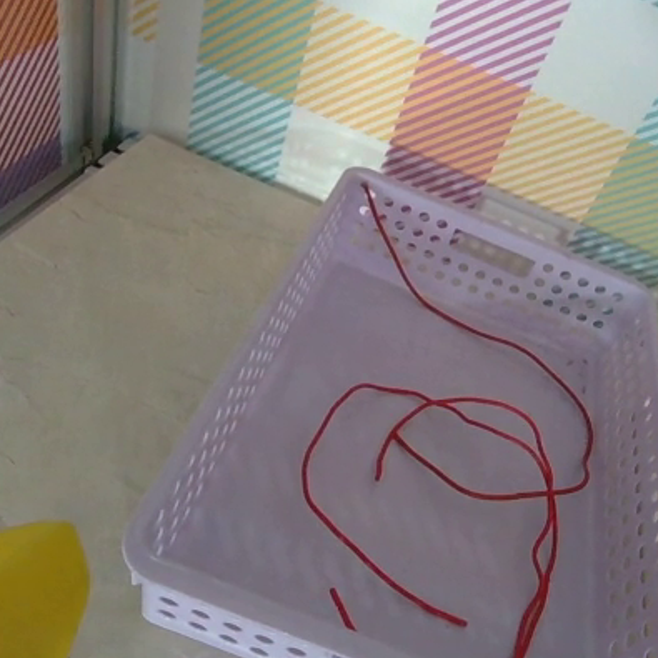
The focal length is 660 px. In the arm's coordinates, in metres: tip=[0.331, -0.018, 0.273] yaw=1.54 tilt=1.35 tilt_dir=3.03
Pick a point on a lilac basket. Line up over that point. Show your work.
Lilac basket: at (234, 563)
Spot straight below the gripper: below the image
Offset right in the image ≈ -0.007 m
Offset up in the image ≈ 0.127 m
Image right, in the arm's axes = (cos(yaw), sin(yaw)) = (cos(1.54), sin(1.54)) = (0.031, 1.000)
Image up, in the arm's axes = (-sin(yaw), cos(yaw)) = (-1.000, 0.031)
Move = offset right × image right + offset up × image up = -0.007 × (0.031, 1.000) + 0.127 × (-1.000, 0.031) = (-0.127, -0.003) m
New position = tip + move = (0.331, -0.018) + (-0.127, -0.003) = (0.204, -0.021) m
Length of the move = √((-0.127)² + (-0.003)²) = 0.127 m
Lined up before the move (within 0.02 m)? 0.127 ≥ 0.02, so no
